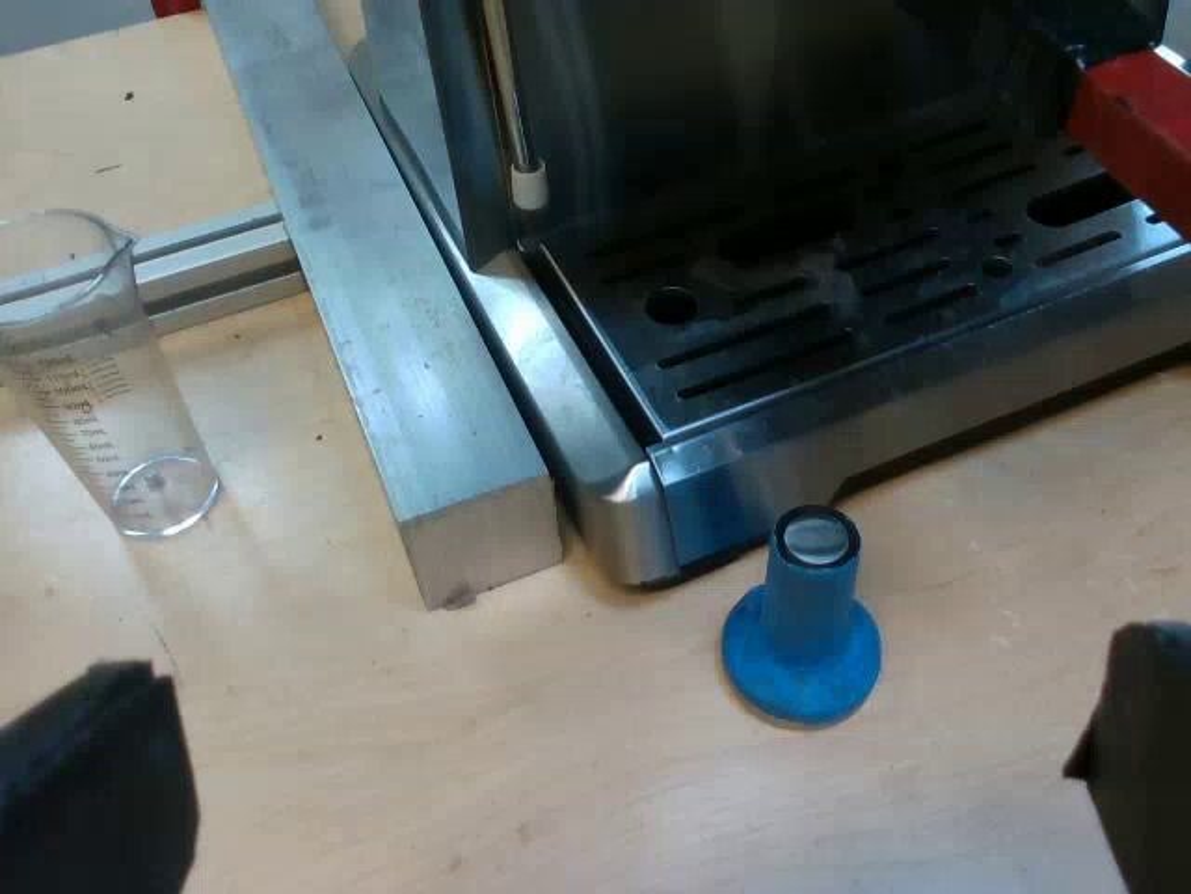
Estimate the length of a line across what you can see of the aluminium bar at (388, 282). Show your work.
Real size ≈ 5.0 cm
Edge pixels: (317, 309), (443, 262)
Size in pixels = √((443 − 317)² + (309 − 262)²) = 134 px
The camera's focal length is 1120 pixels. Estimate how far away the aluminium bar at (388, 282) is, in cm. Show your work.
Distance = focal length × real size / size in pixels = 1120 × 5.0 / 134 = 41.8 cm
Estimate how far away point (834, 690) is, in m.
0.351
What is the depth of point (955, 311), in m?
0.391
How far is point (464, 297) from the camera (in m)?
0.427
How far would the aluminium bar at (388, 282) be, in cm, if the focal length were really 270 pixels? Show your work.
Distance = focal length × real size / size in pixels = 270 × 5.0 / 134 = 10.1 cm
